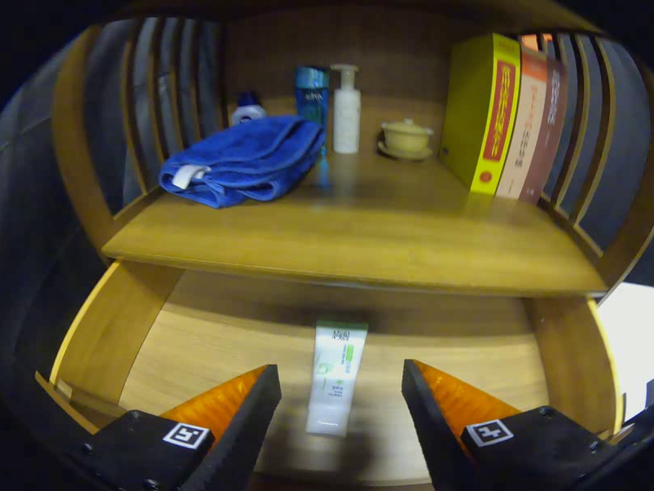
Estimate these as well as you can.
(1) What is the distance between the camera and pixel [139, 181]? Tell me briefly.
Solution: Pixel [139, 181] lies at roughly 29.5 cm from the camera.
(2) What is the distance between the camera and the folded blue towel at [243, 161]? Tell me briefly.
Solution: The folded blue towel at [243, 161] lies at roughly 30.0 cm from the camera.
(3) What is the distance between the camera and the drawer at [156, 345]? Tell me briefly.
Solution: The drawer at [156, 345] lies at roughly 26.5 cm from the camera.
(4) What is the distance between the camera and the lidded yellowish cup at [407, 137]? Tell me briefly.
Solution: The lidded yellowish cup at [407, 137] lies at roughly 41.8 cm from the camera.
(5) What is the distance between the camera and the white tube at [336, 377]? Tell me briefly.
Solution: The white tube at [336, 377] lies at roughly 22.7 cm from the camera.
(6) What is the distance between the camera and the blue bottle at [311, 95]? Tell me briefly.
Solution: The blue bottle at [311, 95] lies at roughly 40.1 cm from the camera.
